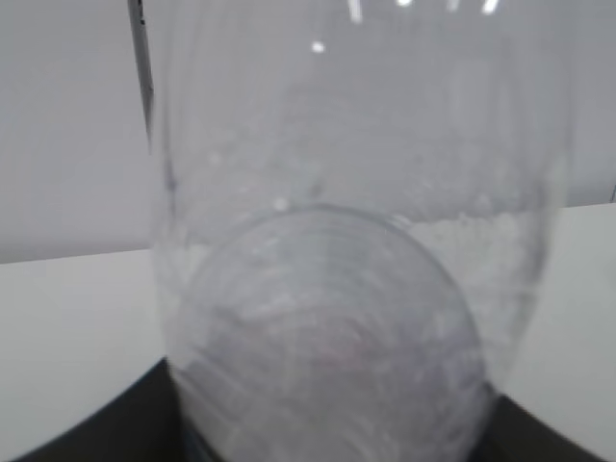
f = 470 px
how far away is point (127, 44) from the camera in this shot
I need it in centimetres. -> 30.5 cm
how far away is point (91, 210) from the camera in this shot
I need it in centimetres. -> 34.9 cm
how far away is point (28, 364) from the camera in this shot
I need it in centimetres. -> 25.1 cm
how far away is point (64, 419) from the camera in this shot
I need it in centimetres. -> 22.5 cm
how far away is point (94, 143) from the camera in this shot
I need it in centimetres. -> 32.8 cm
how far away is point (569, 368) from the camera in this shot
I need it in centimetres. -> 30.0 cm
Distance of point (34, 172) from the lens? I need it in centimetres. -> 32.7 cm
